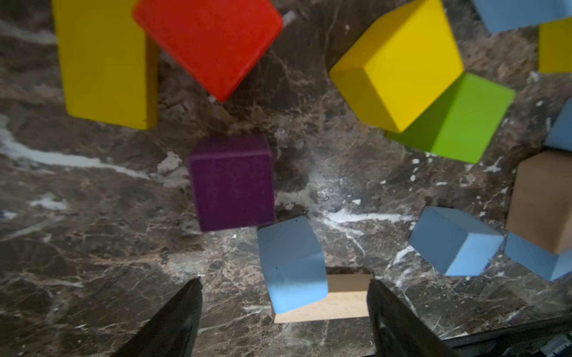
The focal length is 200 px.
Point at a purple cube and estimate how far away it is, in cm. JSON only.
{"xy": [232, 182], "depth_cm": 7.1}
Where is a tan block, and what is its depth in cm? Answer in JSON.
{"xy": [343, 301], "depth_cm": 13.4}
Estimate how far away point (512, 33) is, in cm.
10.4
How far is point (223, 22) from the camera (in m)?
0.05
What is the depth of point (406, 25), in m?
0.06
